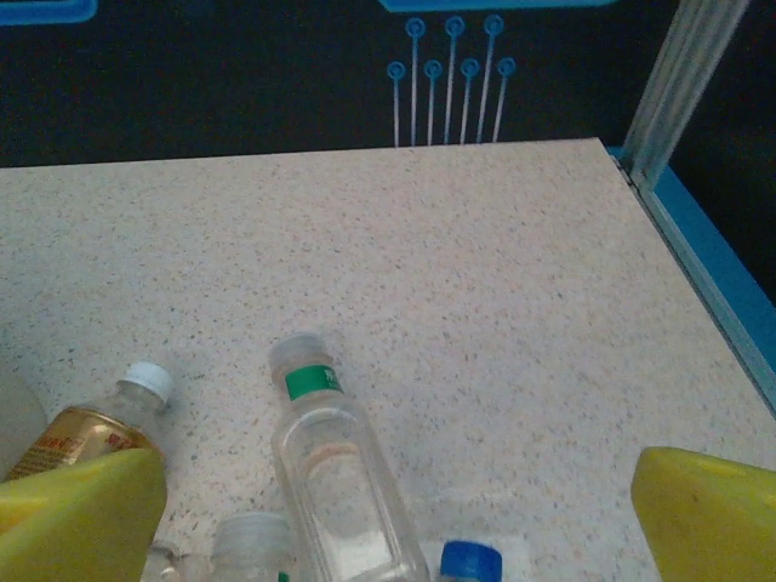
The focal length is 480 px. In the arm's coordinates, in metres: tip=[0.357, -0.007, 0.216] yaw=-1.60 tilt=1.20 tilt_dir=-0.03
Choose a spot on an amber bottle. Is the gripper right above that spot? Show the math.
Amber bottle: pixel (85, 437)
Going straight down, the gripper lands: below the image
Error right in the image ≈ -0.163 m
Error up in the image ≈ 0.075 m
Image right, in the arm's axes = (cos(yaw), sin(yaw)) = (cos(-1.60), sin(-1.60)) = (-0.029, -1.000)
Image up, in the arm's axes = (-sin(yaw), cos(yaw)) = (1.000, -0.029)
Move = error right * image right + error up * image up = -0.163 * (-0.029, -1.000) + 0.075 * (1.000, -0.029) = (0.080, 0.161) m
Target = tip + move = (0.357, -0.007) + (0.080, 0.161) = (0.437, 0.154) m
Length of the move = sqrt(0.080^2 + 0.161^2) = 0.180 m
Lined up (within 0.02 m)? 0.180 >= 0.02, so no
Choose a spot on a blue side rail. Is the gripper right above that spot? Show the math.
Blue side rail: pixel (715, 279)
Going straight down, the gripper lands: below the image
Error right in the image ≈ 0.284 m
Error up in the image ≈ 0.255 m
Image right, in the arm's axes = (cos(yaw), sin(yaw)) = (cos(-1.60), sin(-1.60)) = (-0.029, -1.000)
Image up, in the arm's axes = (-sin(yaw), cos(yaw)) = (1.000, -0.029)
Move = error right * image right + error up * image up = 0.284 * (-0.029, -1.000) + 0.255 * (1.000, -0.029) = (0.247, -0.291) m
Target = tip + move = (0.357, -0.007) + (0.247, -0.291) = (0.604, -0.298) m
Length of the move = sqrt(0.247^2 + (-0.291)^2) = 0.382 m
Lined up (within 0.02 m)? 0.382 >= 0.02, so no
